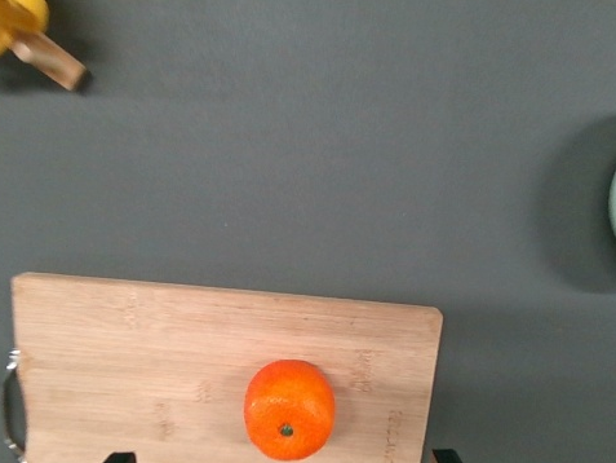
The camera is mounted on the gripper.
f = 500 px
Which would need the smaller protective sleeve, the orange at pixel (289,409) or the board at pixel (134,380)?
the orange
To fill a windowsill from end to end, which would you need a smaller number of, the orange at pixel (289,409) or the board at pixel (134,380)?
the board
